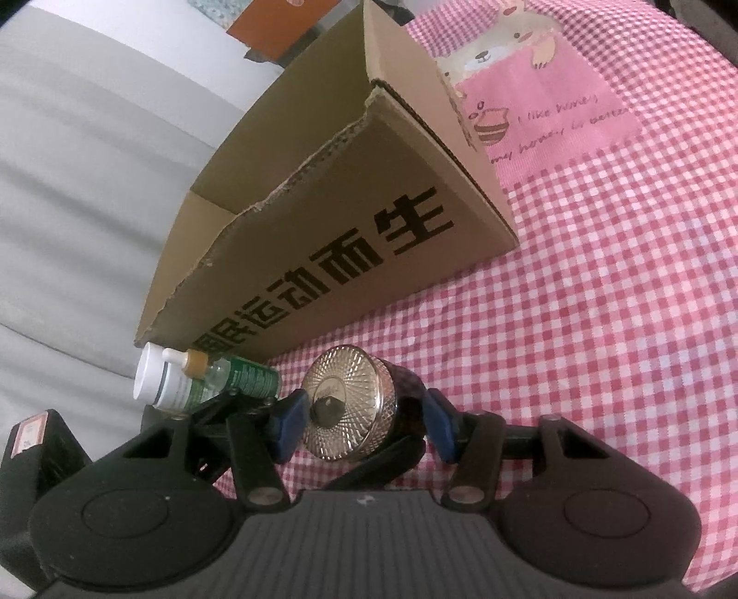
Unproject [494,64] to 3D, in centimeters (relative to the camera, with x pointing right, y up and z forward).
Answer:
(10.9, 21.9, 22.8)

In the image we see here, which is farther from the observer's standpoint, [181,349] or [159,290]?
[159,290]

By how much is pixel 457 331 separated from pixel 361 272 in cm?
5.9

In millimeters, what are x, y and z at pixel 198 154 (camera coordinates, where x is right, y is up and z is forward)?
(-716, 676, 1215)

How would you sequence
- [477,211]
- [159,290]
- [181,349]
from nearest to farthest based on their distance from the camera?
[477,211]
[181,349]
[159,290]

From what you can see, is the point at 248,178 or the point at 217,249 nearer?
the point at 217,249

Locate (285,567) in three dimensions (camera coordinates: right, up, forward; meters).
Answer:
(-0.012, -0.036, 0.039)

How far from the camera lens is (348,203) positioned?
0.14 m

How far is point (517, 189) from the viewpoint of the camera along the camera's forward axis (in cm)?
17.8

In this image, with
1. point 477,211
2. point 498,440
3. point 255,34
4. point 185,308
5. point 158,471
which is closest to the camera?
point 158,471

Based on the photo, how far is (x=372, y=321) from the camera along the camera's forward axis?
0.22 m

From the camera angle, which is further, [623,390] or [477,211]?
[477,211]

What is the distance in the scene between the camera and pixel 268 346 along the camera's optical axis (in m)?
0.27

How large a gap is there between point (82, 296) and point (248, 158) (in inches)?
38.01

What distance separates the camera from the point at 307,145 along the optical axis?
0.33m

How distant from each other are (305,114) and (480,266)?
24.5 cm

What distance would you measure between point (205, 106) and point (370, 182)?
1.44 metres

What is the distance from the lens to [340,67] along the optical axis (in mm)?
255

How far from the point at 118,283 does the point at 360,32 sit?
114.1 cm

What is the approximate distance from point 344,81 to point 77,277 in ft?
3.65

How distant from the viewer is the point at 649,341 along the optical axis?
0.346 ft

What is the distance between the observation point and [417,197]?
13.3 centimetres

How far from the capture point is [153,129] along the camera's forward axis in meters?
1.07
